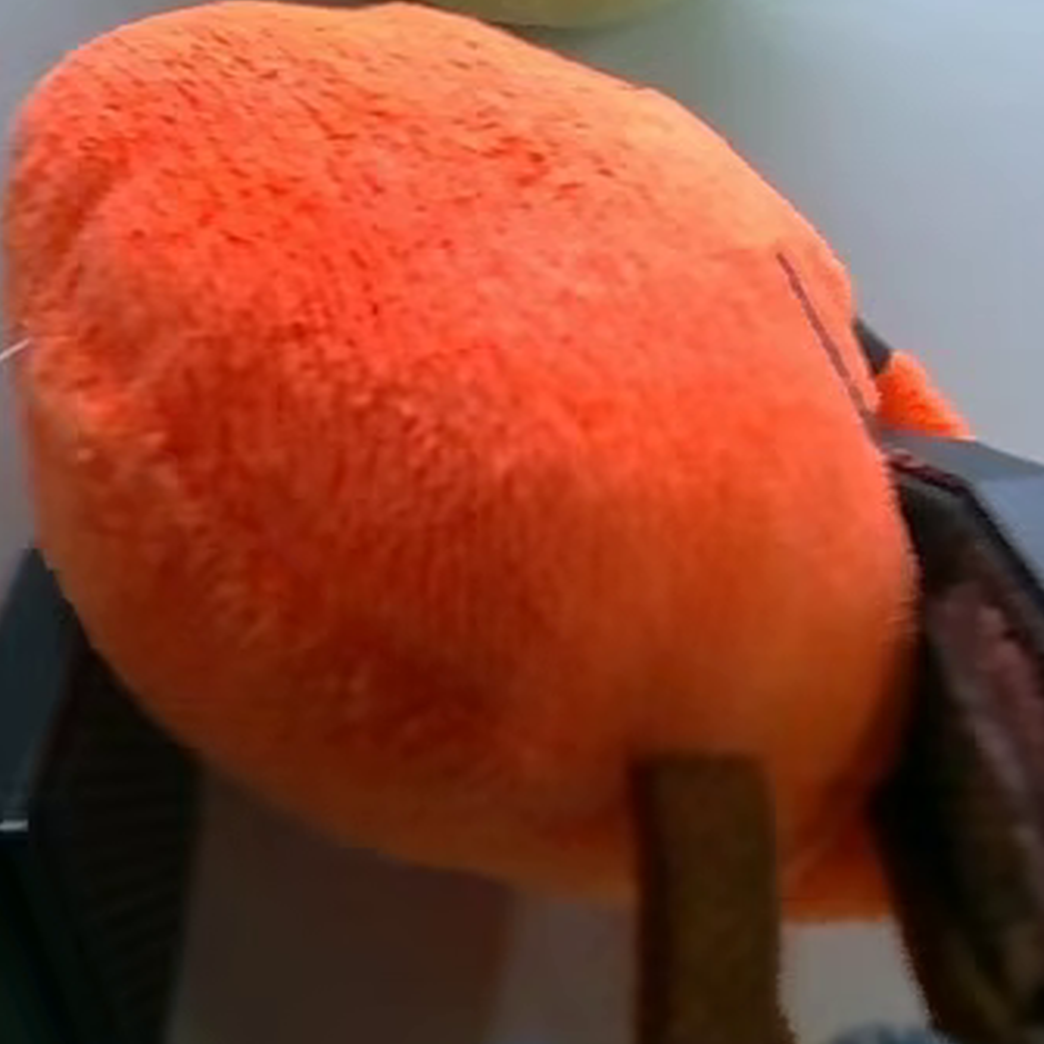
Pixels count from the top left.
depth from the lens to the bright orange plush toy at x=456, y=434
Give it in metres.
0.064 metres.
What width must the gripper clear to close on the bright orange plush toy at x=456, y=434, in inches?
2.1 inches.
